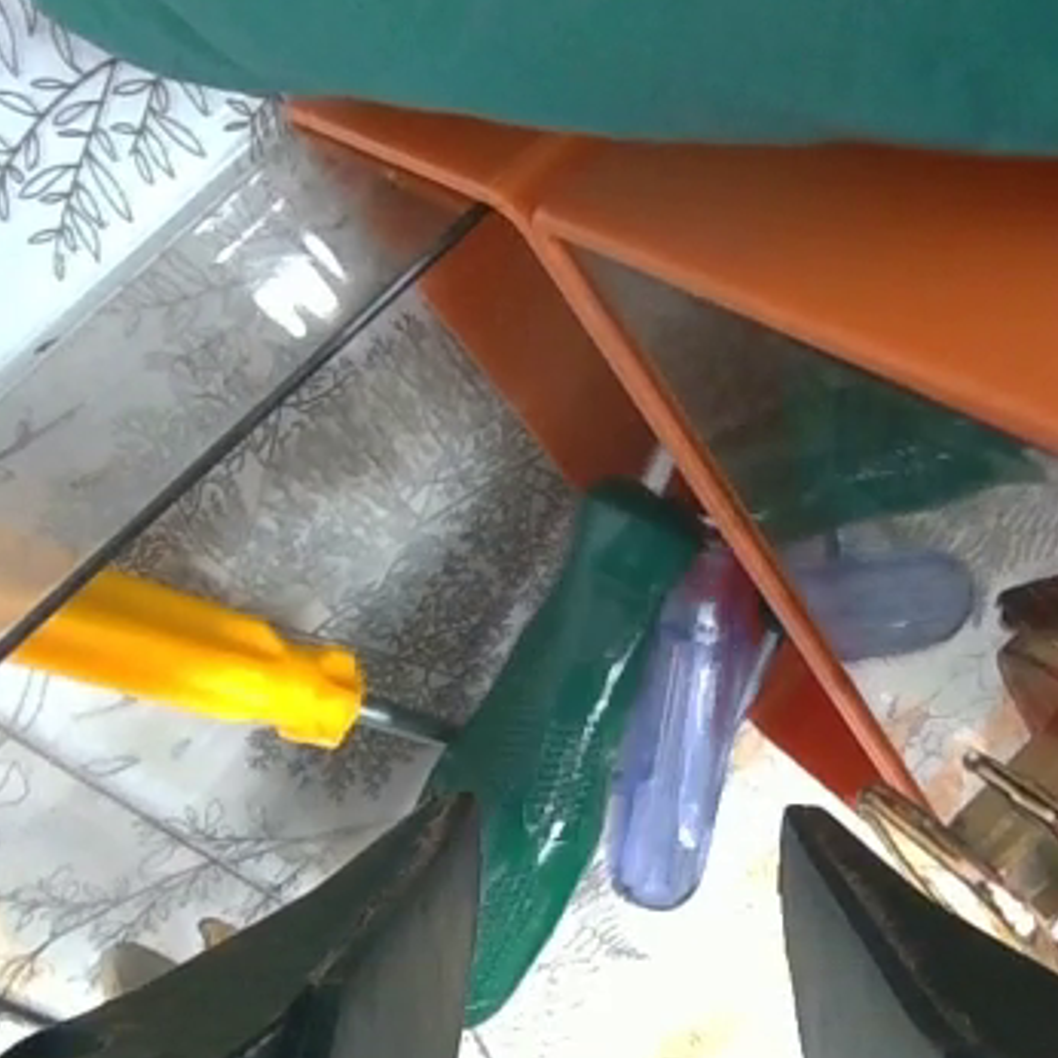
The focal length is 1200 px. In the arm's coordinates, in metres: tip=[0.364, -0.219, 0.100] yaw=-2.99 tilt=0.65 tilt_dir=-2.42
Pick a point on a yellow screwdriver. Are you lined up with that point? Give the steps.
Yellow screwdriver: pixel (126, 631)
Going straight down, the gripper lands at: (382, 583)
Error right in the picture ≈ -0.044 m
Error up in the picture ≈ 0.014 m (measured parallel to the ground, though from here the point appears below the landing spot)
Picture right, in the arm's axes = (cos(yaw), sin(yaw)) = (cos(-2.99), sin(-2.99)) = (-0.989, -0.151)
Picture up, in the arm's axes = (-sin(yaw), cos(yaw)) = (0.151, -0.989)
Move = error right × picture right + error up × picture up = -0.044 × (-0.989, -0.151) + 0.014 × (0.151, -0.989) = (0.046, -0.007) m
Goal = tip + move = (0.364, -0.219) + (0.046, -0.007) = (0.410, -0.226) m
Length of the move = √(0.046² + (-0.007)²) = 0.047 m
Lined up (within 0.02 m)? 0.047 ≥ 0.02, so no
